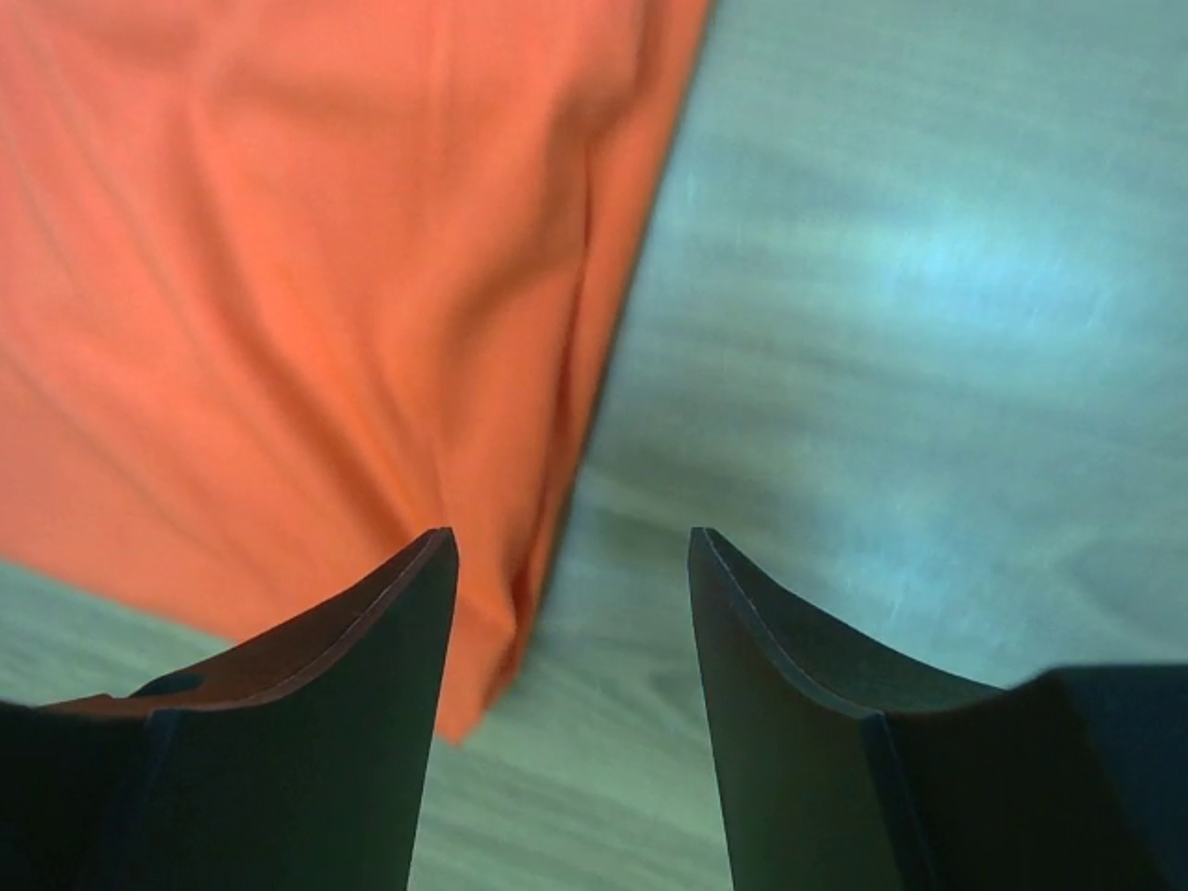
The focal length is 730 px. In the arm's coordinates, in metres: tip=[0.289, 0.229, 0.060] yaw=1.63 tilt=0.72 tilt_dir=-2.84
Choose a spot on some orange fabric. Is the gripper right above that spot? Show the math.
Orange fabric: at (320, 240)
Where the gripper would land: (612, 494)
Error right in the picture ≈ -0.074 m
Error up in the picture ≈ 0.067 m
Picture right, in the arm's axes = (cos(yaw), sin(yaw)) = (cos(1.63), sin(1.63)) = (-0.059, 0.998)
Picture up, in the arm's axes = (-sin(yaw), cos(yaw)) = (-0.998, -0.059)
Move = error right · picture right + error up · picture up = -0.074 · (-0.059, 0.998) + 0.067 · (-0.998, -0.059) = (-0.063, -0.078) m
Goal = tip + move = (0.289, 0.229) + (-0.063, -0.078) = (0.226, 0.151) m
Distance to move = √((-0.063)² + (-0.078)²) = 0.100 m
Lined up (within 0.02 m)? 0.100 ≥ 0.02, so no
